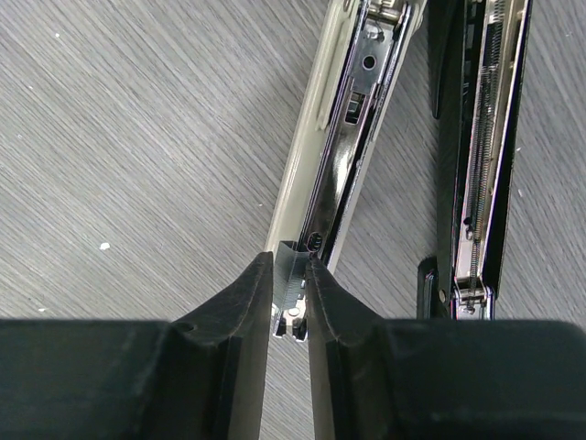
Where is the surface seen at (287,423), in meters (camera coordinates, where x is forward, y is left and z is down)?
(0.241, 0.005, 0.138)

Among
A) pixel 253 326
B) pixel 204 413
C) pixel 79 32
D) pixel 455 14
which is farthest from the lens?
pixel 79 32

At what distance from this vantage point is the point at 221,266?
0.186 meters

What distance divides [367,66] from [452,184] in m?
0.057

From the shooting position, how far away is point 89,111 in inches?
6.03

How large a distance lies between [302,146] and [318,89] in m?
0.023

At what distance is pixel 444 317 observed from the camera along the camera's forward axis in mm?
173

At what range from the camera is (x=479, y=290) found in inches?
6.40

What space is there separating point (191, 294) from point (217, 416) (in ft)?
0.463

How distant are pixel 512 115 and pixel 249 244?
0.124 meters

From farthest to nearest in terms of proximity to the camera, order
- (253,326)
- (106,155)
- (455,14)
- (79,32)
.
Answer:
(106,155) → (79,32) → (455,14) → (253,326)

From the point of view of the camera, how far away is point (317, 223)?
15.2 cm

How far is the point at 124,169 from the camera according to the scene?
0.164 meters

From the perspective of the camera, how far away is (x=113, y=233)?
0.586ft

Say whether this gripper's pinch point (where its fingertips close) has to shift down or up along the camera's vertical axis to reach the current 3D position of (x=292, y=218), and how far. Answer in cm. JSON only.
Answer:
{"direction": "up", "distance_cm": 1.8}

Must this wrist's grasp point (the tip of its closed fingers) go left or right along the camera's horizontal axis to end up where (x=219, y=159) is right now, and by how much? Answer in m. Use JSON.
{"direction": "left", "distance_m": 0.031}

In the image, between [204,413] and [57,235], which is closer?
[204,413]

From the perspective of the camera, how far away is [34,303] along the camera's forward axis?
0.652ft

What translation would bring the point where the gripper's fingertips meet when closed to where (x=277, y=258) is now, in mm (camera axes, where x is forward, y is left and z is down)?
(4, 4, -2)

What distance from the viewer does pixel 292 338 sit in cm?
20.8

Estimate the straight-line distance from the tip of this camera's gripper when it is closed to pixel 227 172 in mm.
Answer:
51

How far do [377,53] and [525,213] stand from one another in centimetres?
11.1

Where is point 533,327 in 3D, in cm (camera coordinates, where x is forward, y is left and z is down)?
(3.4, -2.3, 1.0)

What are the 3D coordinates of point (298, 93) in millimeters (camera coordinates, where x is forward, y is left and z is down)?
(149, -2, -52)

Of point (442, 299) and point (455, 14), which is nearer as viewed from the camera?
point (455, 14)

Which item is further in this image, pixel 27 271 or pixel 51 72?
pixel 27 271
